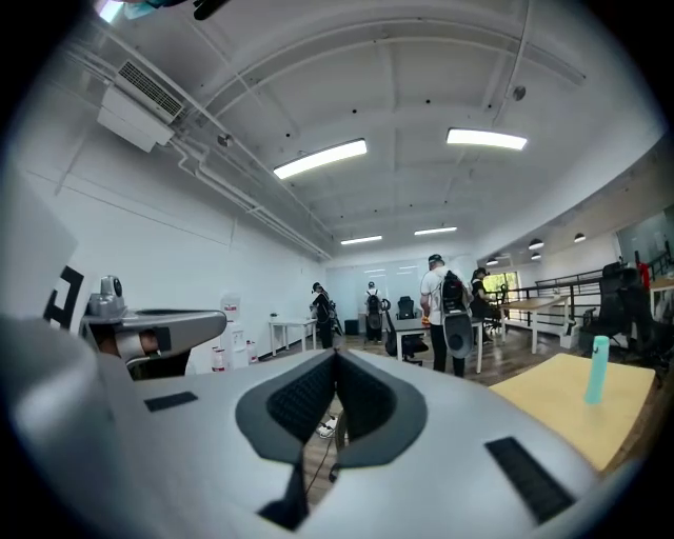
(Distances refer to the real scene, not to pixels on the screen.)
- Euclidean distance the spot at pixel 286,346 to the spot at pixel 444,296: 3.59m
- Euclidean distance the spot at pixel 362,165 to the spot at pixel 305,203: 1.91m
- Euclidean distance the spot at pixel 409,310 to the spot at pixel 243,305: 4.71m
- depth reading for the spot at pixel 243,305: 2.65m
